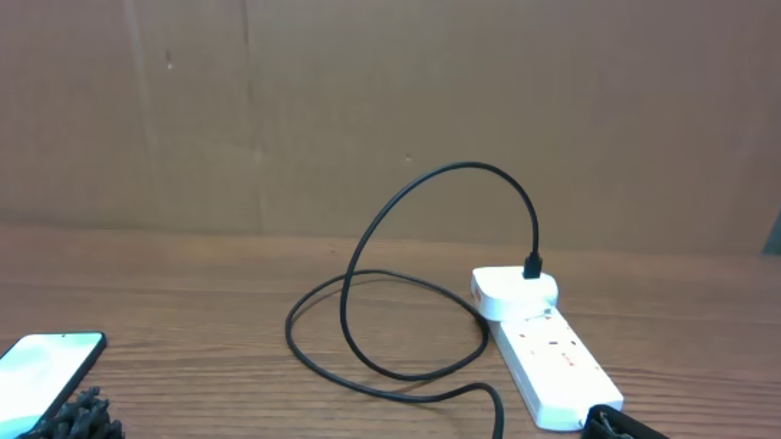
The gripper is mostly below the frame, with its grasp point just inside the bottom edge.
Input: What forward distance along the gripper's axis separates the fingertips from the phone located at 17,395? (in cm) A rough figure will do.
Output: 20cm
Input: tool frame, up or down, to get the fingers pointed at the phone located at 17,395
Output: Down
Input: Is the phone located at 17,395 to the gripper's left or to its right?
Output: Left
